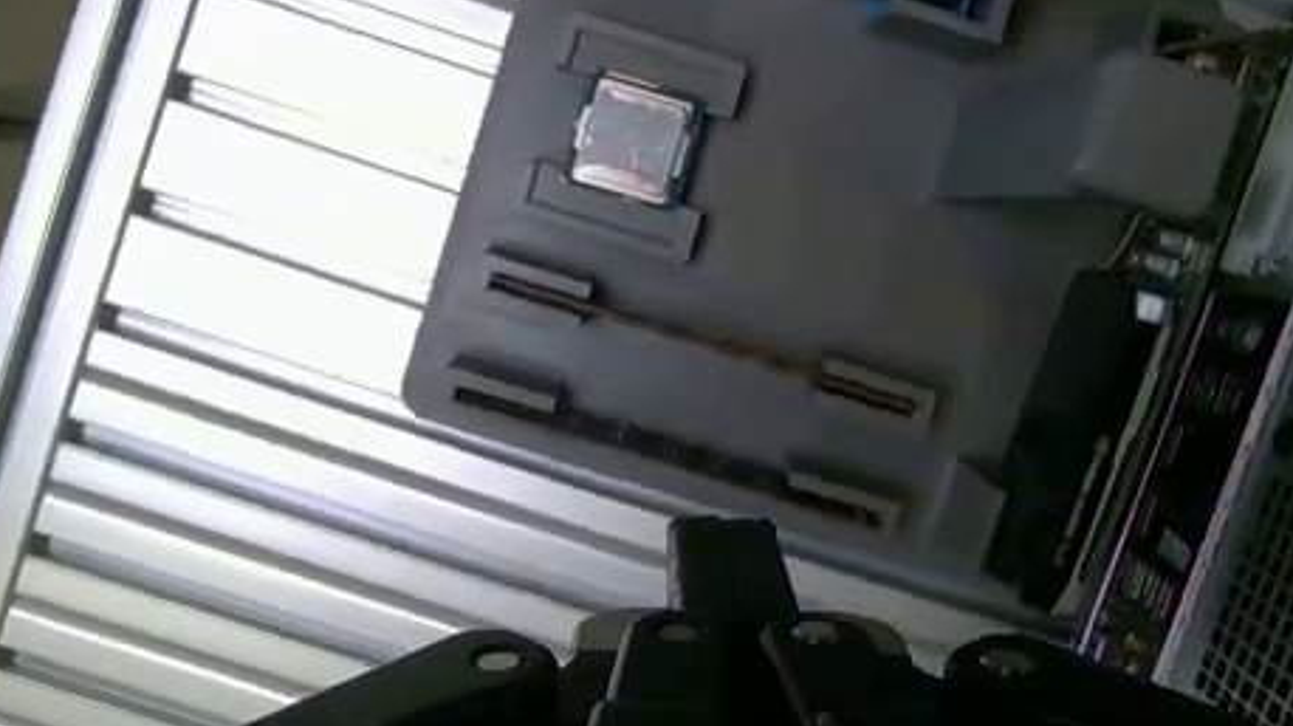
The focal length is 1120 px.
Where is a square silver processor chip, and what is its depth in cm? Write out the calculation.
Position in the image: (630, 145)
Edge pixels: (577, 123), (688, 155)
Apparent span = sqrt((688 - 577)^2 + (155 - 123)^2) = 116 px
True span ≈ 3.5 cm
Distance from the camera = focal length * true span / apparent span = 1120 * 3.5 / 116 = 33.8 cm
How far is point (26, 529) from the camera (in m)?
0.363
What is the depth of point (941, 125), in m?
0.353
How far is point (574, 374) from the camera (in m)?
0.354
